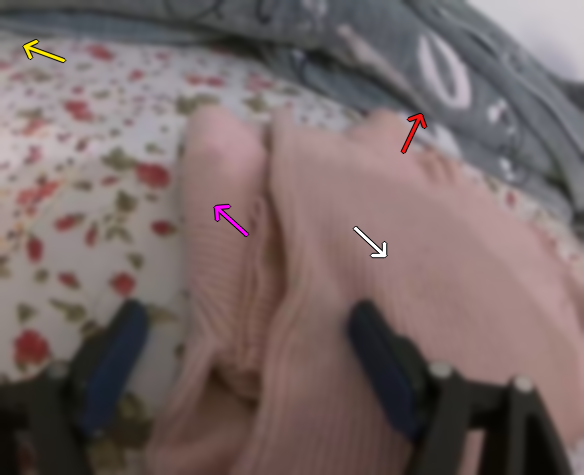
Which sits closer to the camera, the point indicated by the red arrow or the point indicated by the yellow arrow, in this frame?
the point indicated by the yellow arrow
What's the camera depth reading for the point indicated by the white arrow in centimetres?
14.2 cm
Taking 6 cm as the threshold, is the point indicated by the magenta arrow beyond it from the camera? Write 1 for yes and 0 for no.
1
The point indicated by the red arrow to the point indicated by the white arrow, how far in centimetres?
24.7 cm
